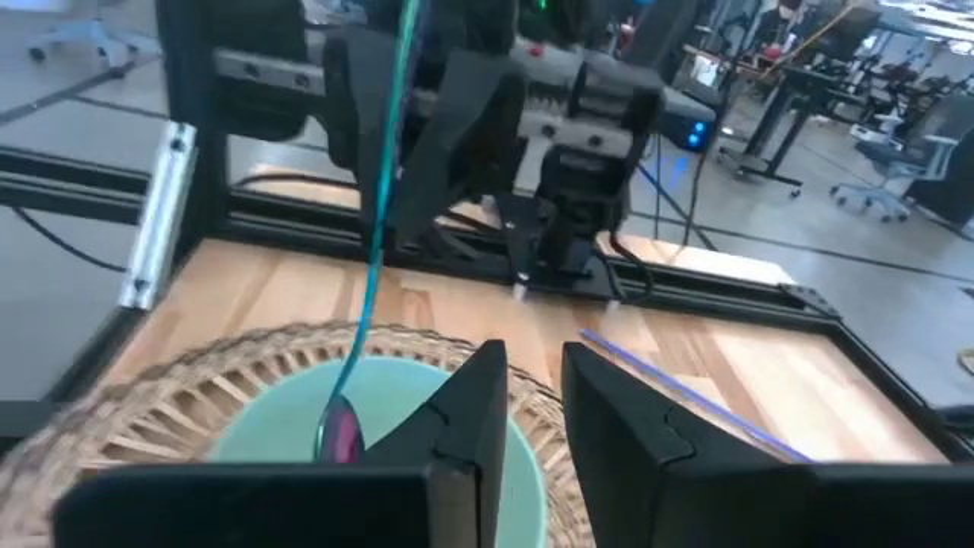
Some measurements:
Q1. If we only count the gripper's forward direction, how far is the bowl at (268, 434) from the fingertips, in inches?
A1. It's 4.1in.

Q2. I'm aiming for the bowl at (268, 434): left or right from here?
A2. Looks like left.

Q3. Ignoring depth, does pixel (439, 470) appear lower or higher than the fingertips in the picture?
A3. Pixel (439, 470) is lower in the picture.

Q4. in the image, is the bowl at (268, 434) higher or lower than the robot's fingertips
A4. The bowl at (268, 434) is lower in the image.

